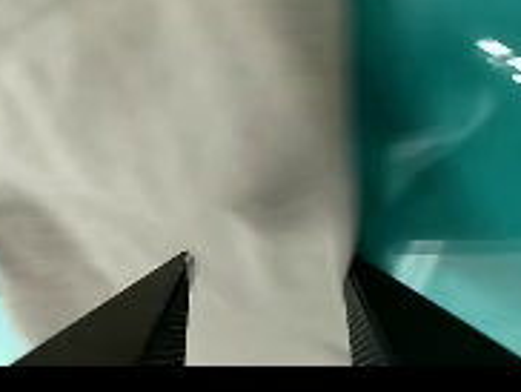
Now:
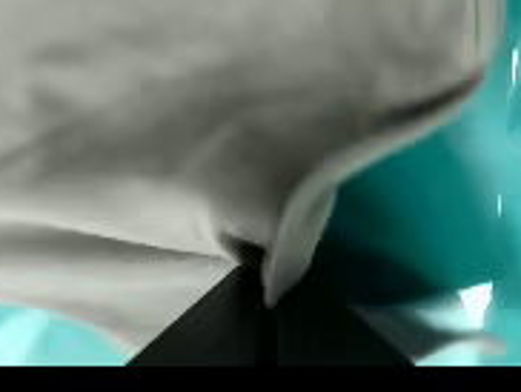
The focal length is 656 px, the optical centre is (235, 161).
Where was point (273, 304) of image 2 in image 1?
on the gripper
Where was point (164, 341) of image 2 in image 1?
on the gripper
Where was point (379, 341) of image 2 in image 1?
on the gripper
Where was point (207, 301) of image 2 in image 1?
on the gripper
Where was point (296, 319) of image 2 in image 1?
on the gripper
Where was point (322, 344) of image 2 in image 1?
on the gripper
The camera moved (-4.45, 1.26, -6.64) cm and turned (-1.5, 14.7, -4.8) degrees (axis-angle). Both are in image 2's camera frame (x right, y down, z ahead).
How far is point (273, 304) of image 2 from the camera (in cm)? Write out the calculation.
Same point in image 1: it moves with the camera, so can't triangulate
Depth ≈ 14.1 cm
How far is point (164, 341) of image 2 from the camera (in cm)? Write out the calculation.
Same point in image 1: it moves with the camera, so can't triangulate
Depth ≈ 11.5 cm
